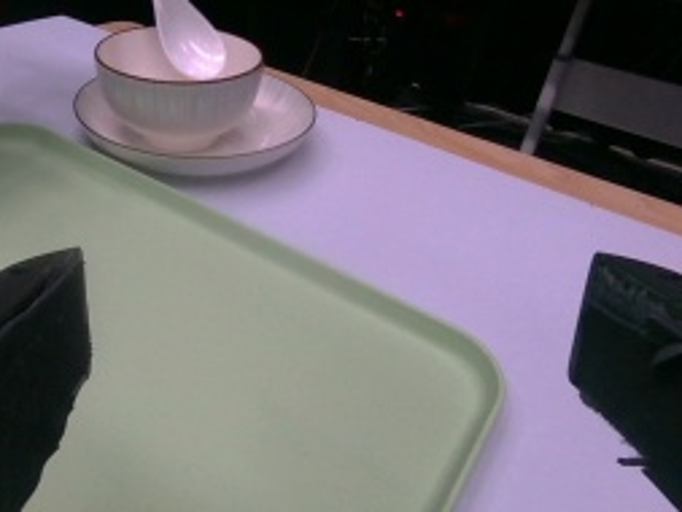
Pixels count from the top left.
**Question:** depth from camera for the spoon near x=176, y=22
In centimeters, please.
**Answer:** 41.0 cm

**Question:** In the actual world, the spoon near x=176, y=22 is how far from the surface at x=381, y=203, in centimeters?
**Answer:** 19.6 cm

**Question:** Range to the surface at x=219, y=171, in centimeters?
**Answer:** 38.1 cm

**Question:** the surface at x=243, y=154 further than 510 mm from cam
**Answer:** nope

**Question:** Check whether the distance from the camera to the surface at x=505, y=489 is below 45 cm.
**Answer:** yep

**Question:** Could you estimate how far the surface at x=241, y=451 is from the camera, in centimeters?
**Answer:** 23.2 cm

